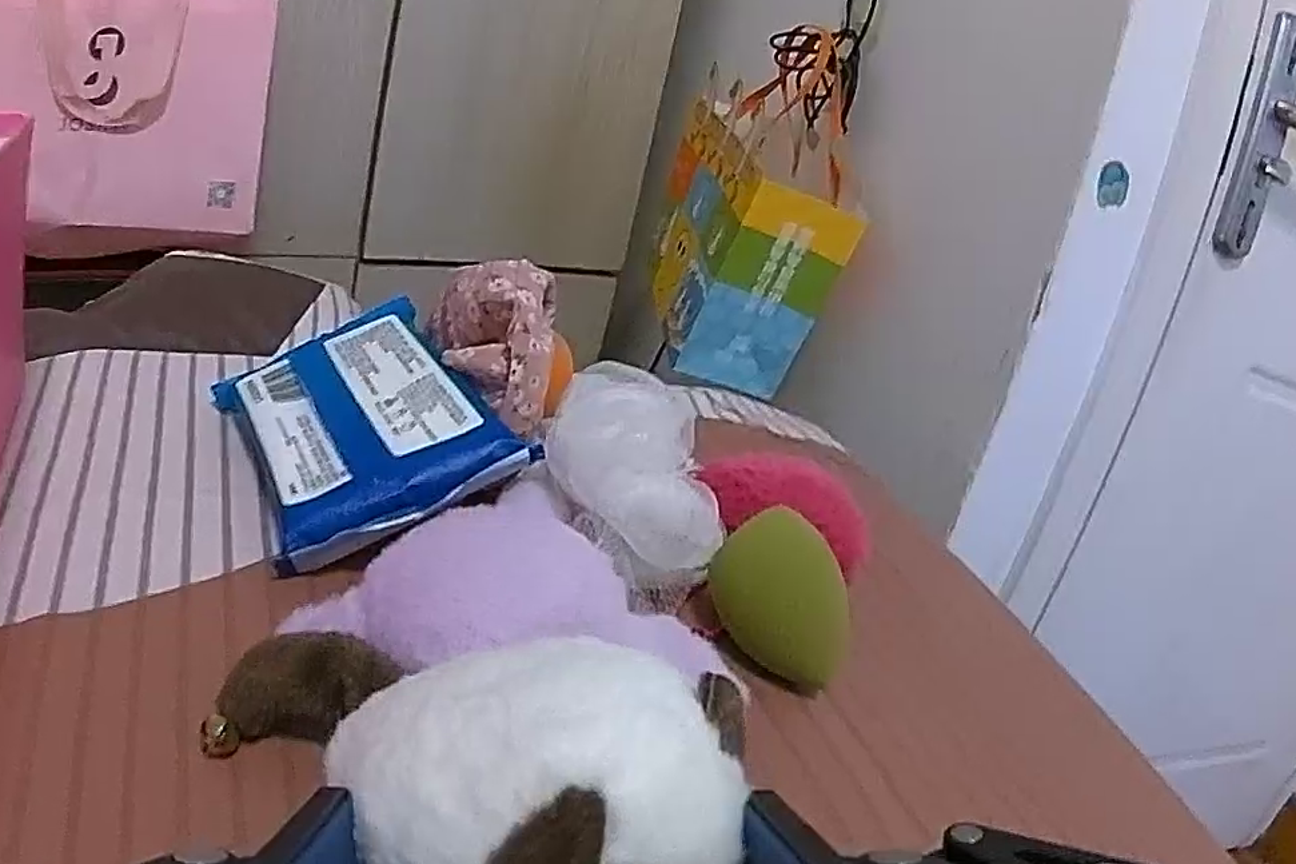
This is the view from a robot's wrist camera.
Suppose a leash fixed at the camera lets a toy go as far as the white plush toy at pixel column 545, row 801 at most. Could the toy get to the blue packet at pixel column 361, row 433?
no
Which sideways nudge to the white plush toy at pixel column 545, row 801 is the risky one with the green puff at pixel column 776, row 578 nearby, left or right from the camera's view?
right
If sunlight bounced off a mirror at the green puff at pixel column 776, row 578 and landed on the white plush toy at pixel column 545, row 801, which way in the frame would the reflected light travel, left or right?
left
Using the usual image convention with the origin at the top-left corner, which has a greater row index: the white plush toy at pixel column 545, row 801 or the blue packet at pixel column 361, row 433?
the white plush toy
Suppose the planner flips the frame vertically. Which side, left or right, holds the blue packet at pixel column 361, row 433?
left
